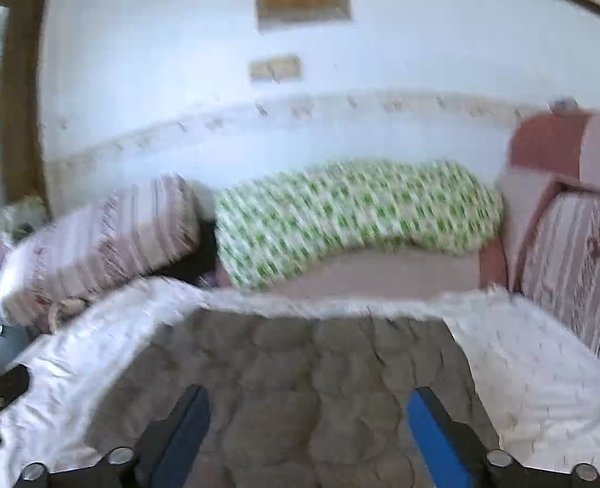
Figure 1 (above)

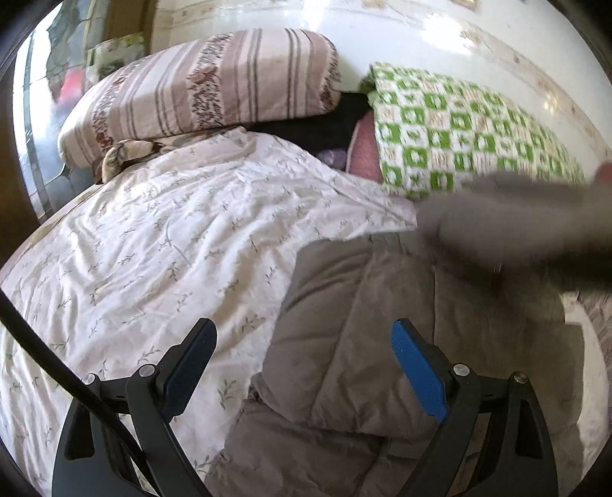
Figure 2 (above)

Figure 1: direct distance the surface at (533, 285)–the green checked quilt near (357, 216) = 50.8 centimeters
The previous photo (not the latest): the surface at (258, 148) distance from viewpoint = 110.6 centimeters
